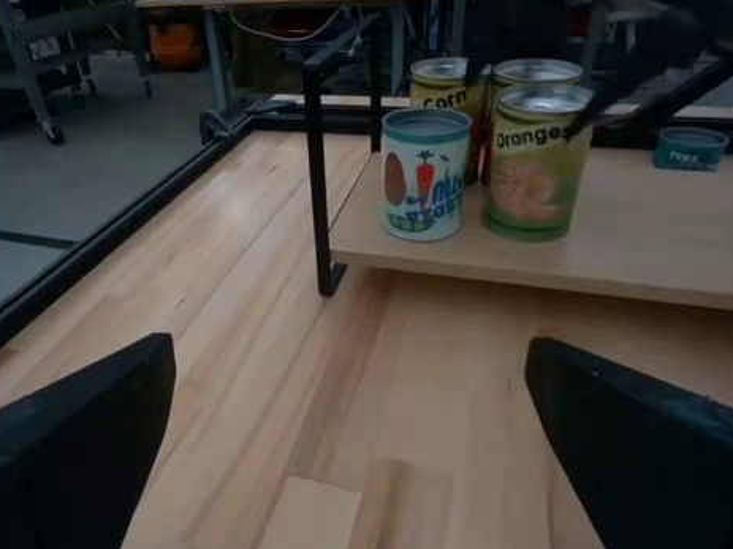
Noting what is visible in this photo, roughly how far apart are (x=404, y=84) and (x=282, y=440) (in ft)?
10.63

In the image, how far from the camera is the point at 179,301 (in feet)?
1.35

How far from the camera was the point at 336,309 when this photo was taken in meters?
0.40

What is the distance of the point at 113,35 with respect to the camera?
13.337ft

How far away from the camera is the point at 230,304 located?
410 mm

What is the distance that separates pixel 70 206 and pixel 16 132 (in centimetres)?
155.2

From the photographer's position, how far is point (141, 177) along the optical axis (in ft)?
8.90

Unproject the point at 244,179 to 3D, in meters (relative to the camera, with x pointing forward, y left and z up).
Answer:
(0.616, 0.150, 0.116)

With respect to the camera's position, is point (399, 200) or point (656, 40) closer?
point (656, 40)

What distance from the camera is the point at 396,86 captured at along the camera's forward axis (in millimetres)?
3296

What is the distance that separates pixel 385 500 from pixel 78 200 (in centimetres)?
273.8

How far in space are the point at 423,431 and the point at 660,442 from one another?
9.48 inches

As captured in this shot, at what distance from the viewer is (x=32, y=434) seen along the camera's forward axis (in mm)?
58

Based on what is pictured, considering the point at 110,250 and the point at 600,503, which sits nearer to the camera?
the point at 600,503

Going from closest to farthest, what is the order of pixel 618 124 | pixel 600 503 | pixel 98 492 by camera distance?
pixel 98 492
pixel 600 503
pixel 618 124

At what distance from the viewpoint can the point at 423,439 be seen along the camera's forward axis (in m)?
0.30

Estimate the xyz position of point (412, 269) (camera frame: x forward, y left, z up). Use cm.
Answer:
(38.6, -3.3, 0.4)

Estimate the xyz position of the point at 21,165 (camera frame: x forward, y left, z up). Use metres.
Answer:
(2.915, 2.100, 0.667)

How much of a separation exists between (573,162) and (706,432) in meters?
0.33

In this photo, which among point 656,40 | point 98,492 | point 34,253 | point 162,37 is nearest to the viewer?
point 98,492

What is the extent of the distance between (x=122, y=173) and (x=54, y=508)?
10.084 feet

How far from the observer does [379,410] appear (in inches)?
12.64

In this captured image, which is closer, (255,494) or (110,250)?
(255,494)
